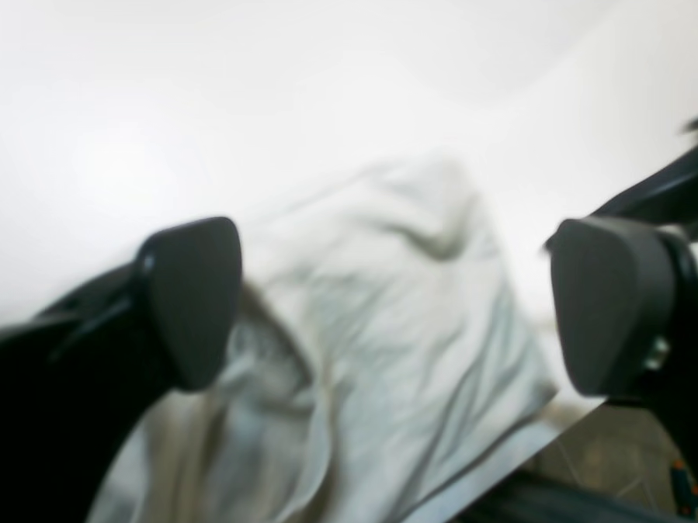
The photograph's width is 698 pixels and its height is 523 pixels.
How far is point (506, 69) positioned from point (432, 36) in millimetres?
62

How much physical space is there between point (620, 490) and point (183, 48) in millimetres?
1464

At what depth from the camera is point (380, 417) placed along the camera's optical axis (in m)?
0.219

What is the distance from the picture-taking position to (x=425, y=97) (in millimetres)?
269

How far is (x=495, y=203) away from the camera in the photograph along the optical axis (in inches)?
10.69

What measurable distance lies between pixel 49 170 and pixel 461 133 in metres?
0.221

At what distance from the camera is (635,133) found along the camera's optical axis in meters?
0.330

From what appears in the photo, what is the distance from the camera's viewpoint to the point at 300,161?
23.5cm

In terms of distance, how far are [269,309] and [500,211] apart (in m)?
0.161

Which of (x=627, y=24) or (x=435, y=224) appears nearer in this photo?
(x=435, y=224)

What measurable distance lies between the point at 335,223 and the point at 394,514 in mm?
154

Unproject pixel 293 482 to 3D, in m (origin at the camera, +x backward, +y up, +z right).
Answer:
(-0.197, -0.102, -0.025)

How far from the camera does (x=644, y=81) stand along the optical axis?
347 millimetres

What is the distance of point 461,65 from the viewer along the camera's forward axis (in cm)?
28.4

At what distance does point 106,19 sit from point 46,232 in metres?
0.108

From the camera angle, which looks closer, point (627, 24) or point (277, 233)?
point (277, 233)

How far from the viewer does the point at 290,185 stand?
231 millimetres

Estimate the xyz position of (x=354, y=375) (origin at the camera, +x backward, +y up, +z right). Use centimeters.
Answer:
(-21.9, -5.9, 0.4)

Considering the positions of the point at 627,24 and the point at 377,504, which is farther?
the point at 627,24

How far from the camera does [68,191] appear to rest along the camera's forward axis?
0.202 m

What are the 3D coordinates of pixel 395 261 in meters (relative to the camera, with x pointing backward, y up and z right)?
(-0.241, 0.000, 0.027)
